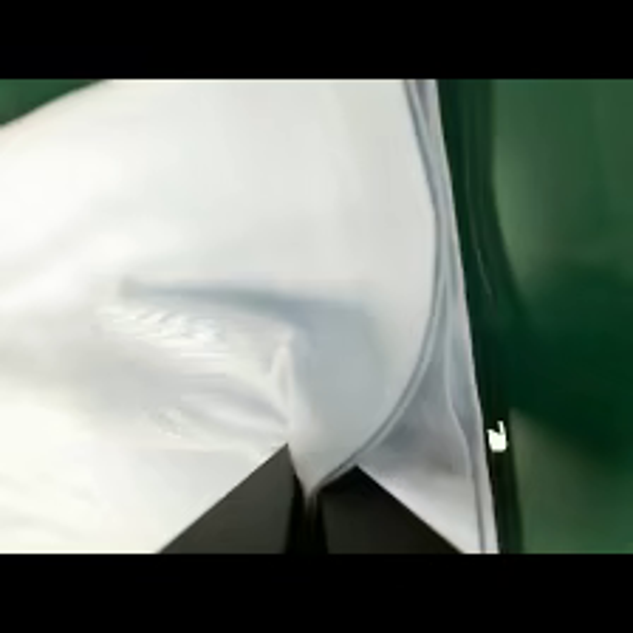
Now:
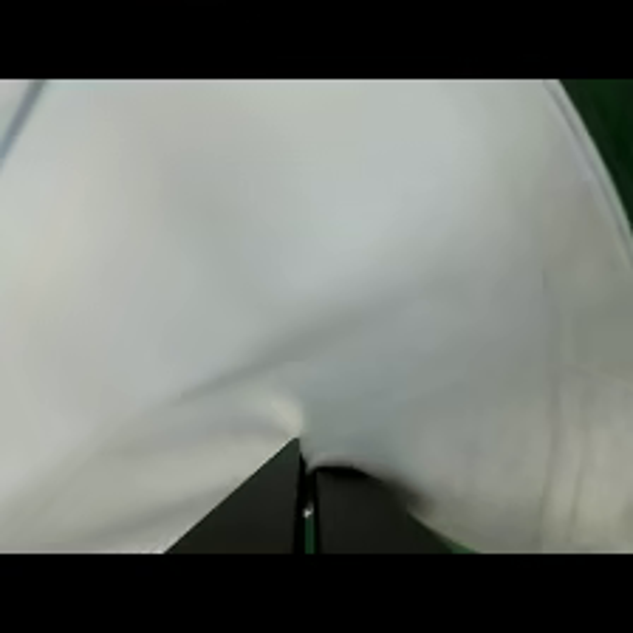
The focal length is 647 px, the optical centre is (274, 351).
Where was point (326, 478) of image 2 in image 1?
on the gripper
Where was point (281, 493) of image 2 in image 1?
on the gripper
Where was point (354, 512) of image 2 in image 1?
on the gripper
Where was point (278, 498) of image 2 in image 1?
on the gripper
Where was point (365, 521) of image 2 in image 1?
on the gripper
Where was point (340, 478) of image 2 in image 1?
on the gripper
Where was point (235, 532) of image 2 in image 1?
on the gripper
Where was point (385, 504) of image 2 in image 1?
on the gripper
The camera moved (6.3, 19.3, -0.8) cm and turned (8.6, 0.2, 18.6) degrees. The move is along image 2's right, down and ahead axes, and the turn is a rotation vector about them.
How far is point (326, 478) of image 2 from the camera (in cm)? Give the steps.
Same point in image 1: it moves with the camera, so can't triangulate
Estimated depth ≈ 14.1 cm
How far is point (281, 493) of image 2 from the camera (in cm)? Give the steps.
Same point in image 1: it moves with the camera, so can't triangulate
Estimated depth ≈ 13.2 cm
